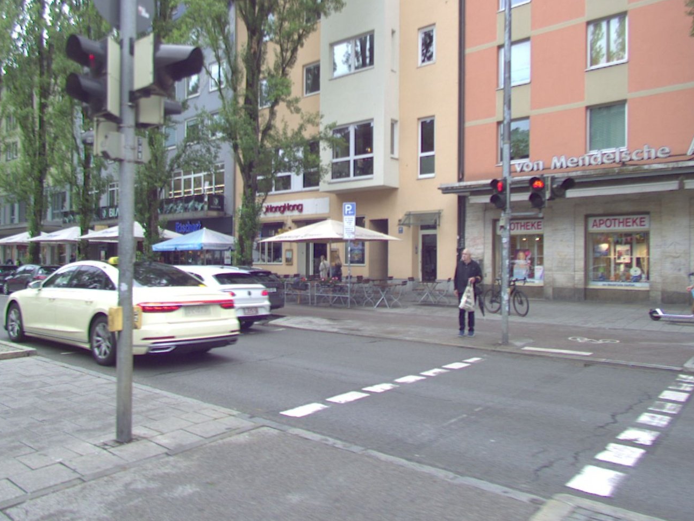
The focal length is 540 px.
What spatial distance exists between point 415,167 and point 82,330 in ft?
58.3

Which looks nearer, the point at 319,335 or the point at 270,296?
the point at 270,296

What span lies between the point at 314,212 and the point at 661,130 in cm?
1473

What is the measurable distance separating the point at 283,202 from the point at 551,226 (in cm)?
1356

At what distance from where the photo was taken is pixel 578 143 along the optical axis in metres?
19.2

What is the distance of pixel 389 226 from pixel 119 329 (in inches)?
784

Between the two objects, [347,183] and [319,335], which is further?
[347,183]

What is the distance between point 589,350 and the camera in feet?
32.1

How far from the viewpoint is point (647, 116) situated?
707 inches

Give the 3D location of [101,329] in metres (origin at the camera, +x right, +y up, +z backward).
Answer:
(-3.42, -0.93, -7.25)

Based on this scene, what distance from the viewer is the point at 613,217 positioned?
744 inches

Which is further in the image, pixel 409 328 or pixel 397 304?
pixel 397 304

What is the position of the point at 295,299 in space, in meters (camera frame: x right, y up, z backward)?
(-1.10, -0.81, -11.47)

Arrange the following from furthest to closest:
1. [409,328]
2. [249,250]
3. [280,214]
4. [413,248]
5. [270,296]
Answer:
[280,214]
[413,248]
[249,250]
[409,328]
[270,296]

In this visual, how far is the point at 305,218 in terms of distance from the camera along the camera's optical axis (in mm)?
27117

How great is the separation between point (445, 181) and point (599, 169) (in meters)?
6.44

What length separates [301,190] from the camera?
27405 millimetres

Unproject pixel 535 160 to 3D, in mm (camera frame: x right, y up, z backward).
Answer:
(6800, 3550, -20069)

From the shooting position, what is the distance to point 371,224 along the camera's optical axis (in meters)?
25.0

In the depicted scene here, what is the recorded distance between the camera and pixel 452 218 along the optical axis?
22.2 meters

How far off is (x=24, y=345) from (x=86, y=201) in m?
23.6

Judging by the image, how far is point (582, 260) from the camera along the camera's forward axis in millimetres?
19251

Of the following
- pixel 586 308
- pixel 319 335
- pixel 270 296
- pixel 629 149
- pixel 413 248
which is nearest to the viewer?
pixel 270 296
